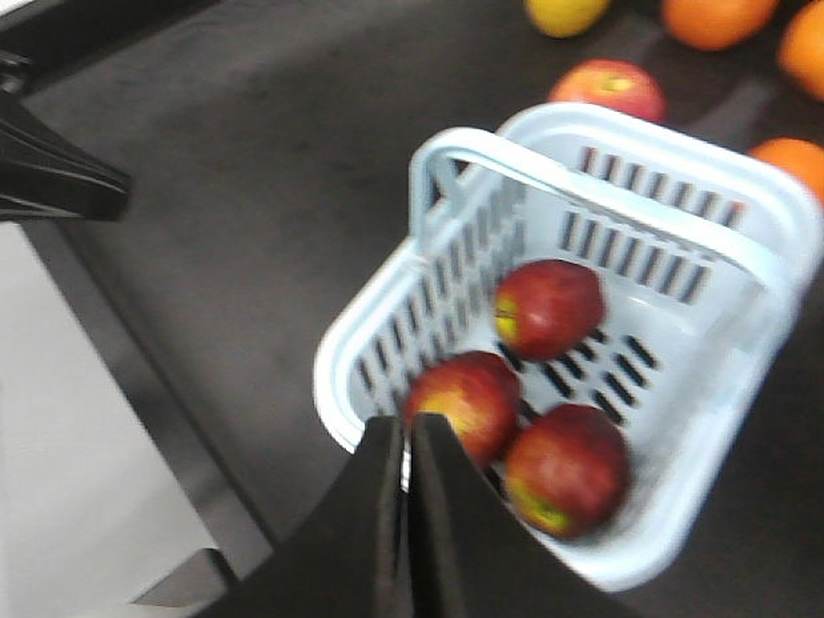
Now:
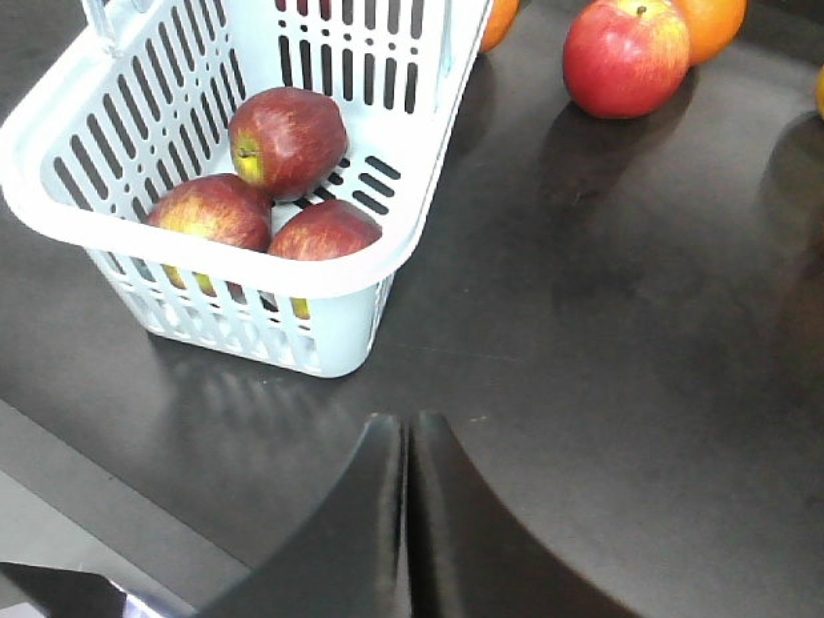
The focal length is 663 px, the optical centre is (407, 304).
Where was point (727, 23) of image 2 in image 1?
out of view
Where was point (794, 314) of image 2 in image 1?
out of view
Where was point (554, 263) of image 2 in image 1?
[809, 513]
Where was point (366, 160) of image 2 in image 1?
[623, 339]
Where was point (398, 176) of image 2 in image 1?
[654, 366]
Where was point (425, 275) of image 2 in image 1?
hidden
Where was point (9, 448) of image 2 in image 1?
hidden
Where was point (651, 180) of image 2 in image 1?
out of view
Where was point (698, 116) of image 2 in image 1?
out of view
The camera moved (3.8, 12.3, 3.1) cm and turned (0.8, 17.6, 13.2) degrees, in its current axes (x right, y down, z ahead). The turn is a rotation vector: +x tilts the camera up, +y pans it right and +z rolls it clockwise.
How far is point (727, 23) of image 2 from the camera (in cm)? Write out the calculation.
In image 1: out of view, so can't triangulate
Estimated depth ~ 50.4 cm
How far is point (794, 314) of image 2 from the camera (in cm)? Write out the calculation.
In image 1: out of view, so can't triangulate
Estimated depth ~ 45.7 cm
